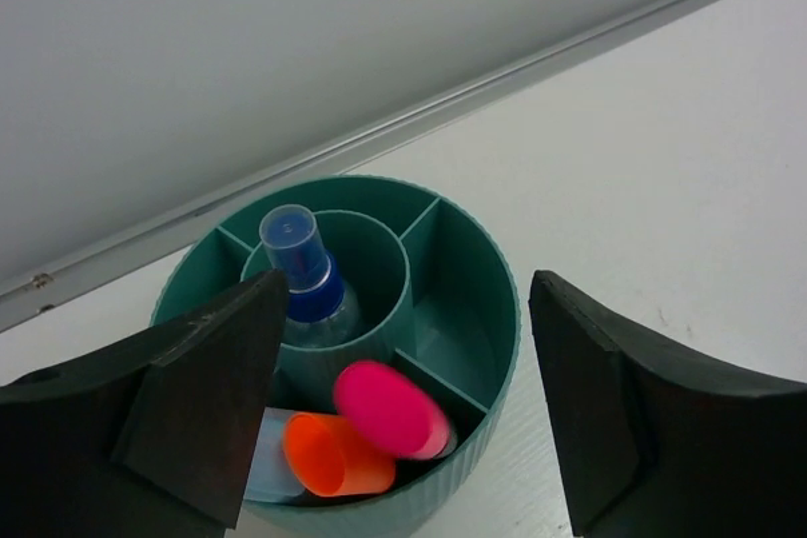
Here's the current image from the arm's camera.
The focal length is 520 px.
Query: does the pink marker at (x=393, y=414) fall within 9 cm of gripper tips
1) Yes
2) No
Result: 1
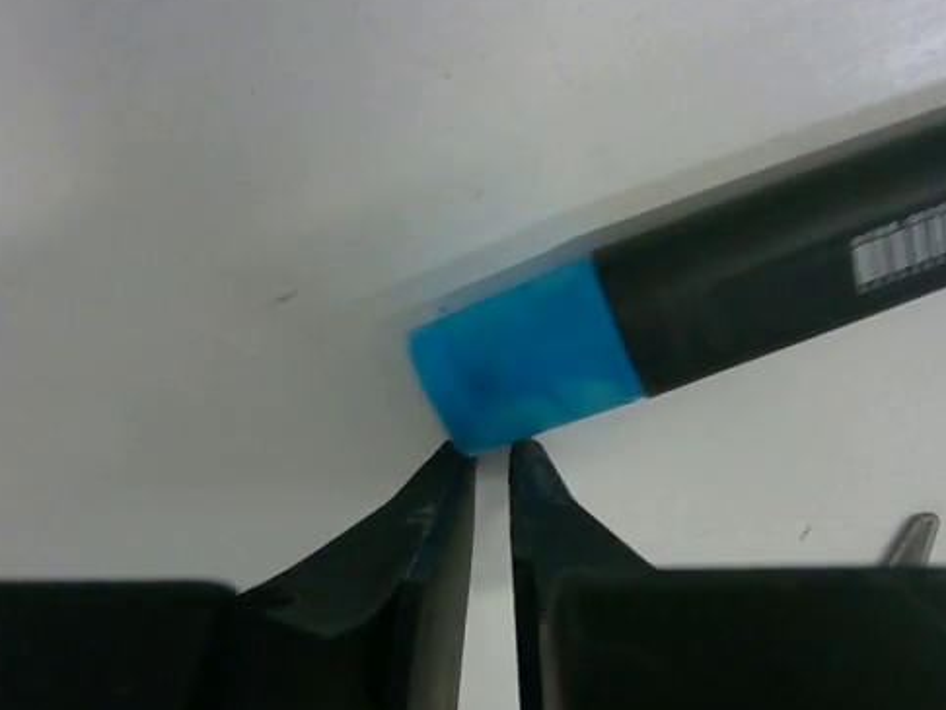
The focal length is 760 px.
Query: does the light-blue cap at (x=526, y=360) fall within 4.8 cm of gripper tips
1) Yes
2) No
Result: 1
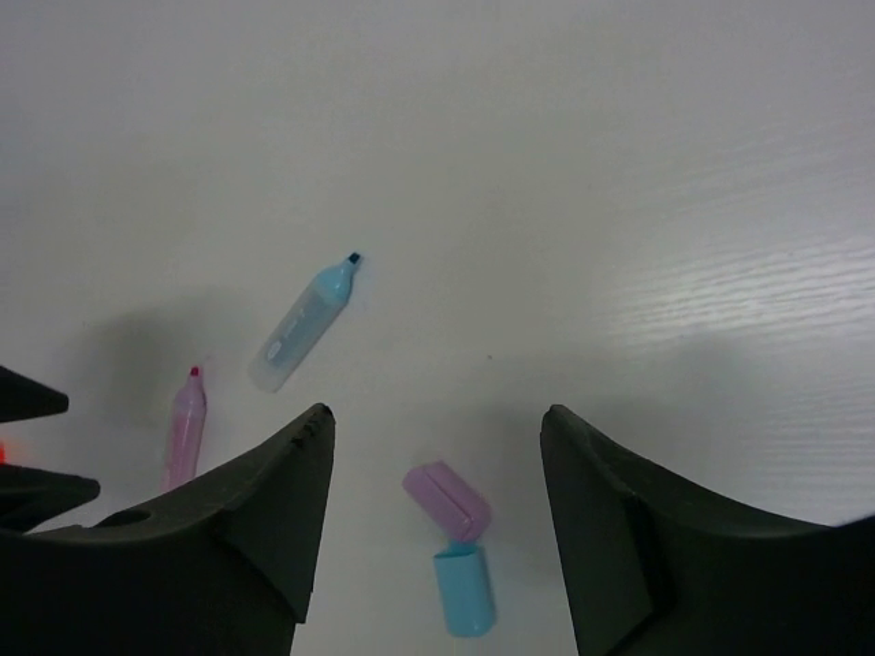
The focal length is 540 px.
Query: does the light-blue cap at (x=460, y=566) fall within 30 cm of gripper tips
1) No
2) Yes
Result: 2
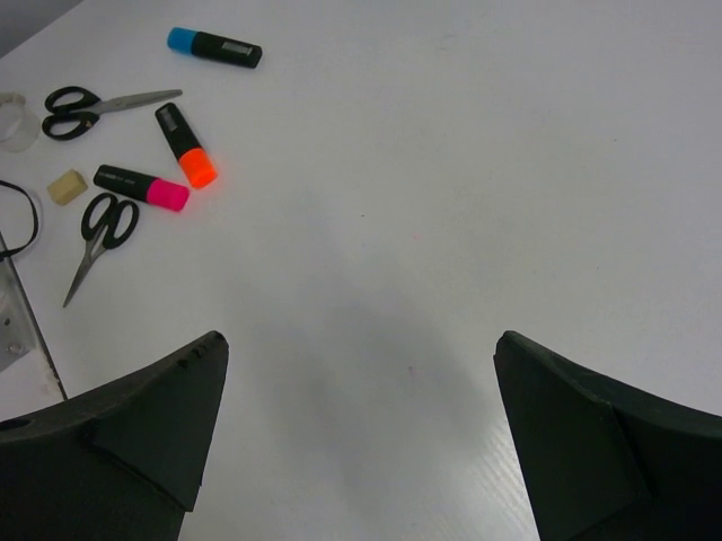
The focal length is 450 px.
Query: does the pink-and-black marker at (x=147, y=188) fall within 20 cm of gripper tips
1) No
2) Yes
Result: 1
